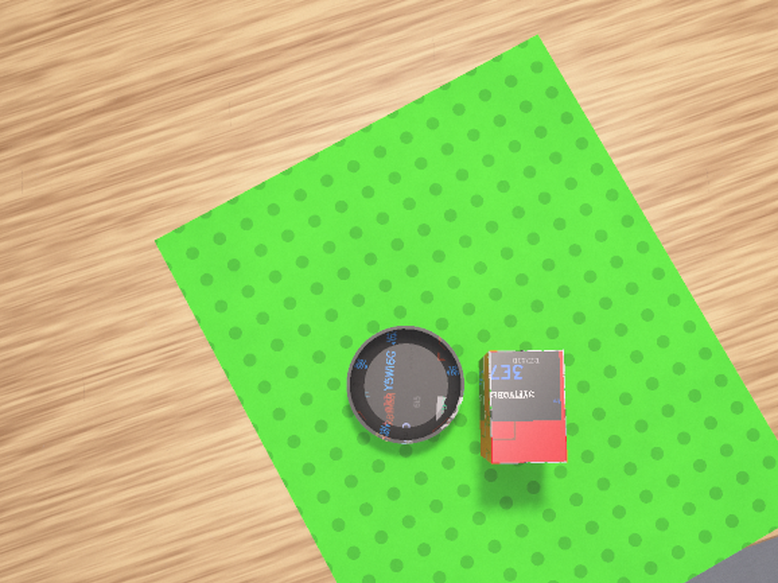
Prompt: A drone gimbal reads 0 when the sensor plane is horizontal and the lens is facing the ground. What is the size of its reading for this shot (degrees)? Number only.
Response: 8

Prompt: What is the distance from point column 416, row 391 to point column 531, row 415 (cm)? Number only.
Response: 12.6

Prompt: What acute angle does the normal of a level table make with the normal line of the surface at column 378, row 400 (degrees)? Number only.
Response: 0

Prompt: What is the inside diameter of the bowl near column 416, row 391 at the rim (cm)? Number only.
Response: 7.9

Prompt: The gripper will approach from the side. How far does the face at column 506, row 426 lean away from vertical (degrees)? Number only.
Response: 90

